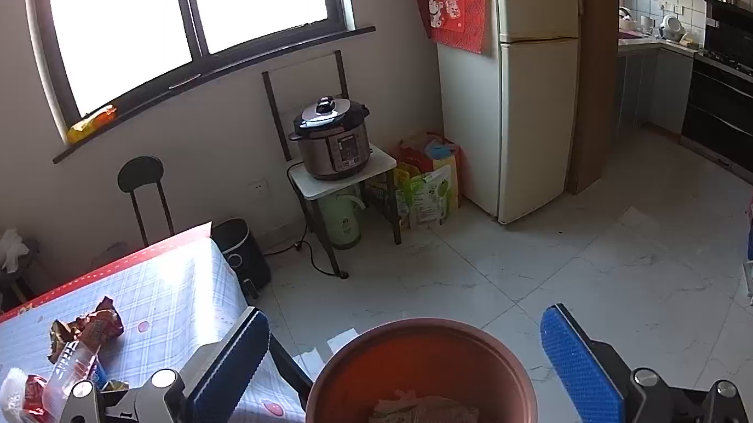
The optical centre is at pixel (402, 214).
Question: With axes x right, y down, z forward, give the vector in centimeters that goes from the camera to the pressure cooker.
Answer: [-25.6, -26.2, 117.0]

